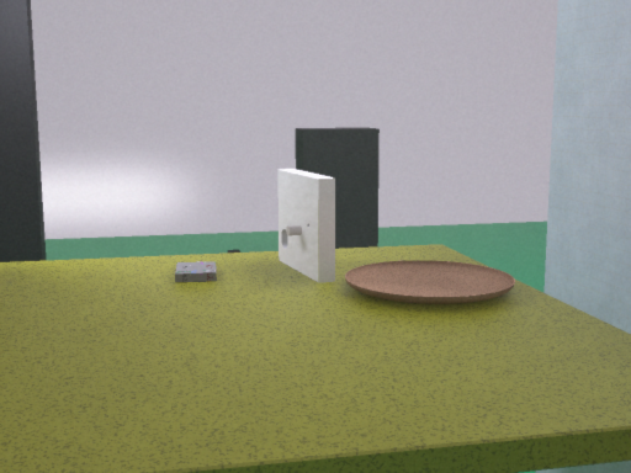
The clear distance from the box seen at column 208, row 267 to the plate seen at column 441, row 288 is 18.8 cm.
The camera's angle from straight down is 80 deg.
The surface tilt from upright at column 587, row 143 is 0 deg.
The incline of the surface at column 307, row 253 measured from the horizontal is 90 deg.
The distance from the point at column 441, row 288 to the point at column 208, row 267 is 34.3 cm.
